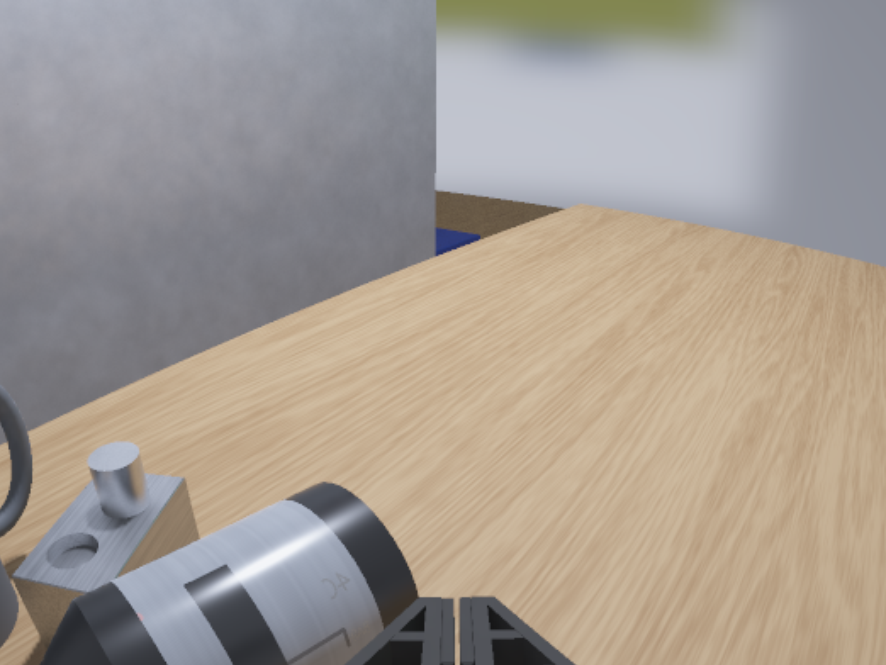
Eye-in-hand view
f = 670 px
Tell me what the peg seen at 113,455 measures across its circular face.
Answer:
~20 millimeters.
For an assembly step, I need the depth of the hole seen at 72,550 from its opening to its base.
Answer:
~6 millimeters.
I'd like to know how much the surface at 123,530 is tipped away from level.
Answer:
~0°.
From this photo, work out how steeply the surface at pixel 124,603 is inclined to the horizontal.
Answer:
~2°.
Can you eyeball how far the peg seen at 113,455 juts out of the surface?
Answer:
~21 millimeters.
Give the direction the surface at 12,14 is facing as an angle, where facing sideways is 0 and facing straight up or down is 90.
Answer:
~0°.
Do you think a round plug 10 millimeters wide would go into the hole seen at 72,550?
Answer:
Yes.
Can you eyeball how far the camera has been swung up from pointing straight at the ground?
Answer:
~68°.
